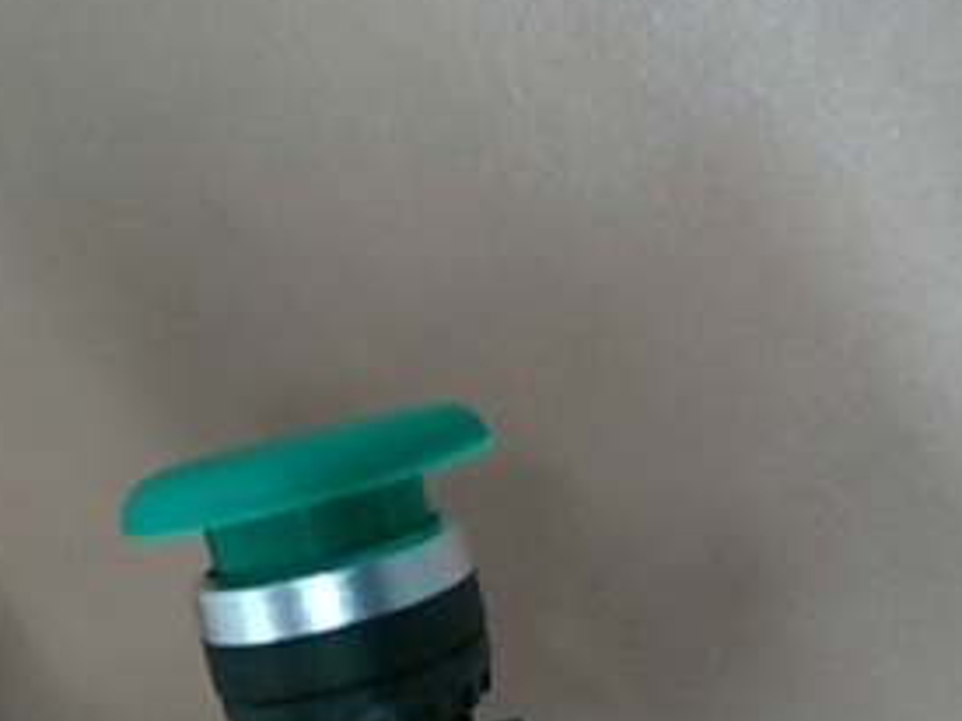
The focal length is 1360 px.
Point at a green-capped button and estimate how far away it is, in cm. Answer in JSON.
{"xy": [313, 498], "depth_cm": 13.6}
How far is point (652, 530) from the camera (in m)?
0.22
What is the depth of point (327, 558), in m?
0.14
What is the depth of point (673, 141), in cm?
20.8
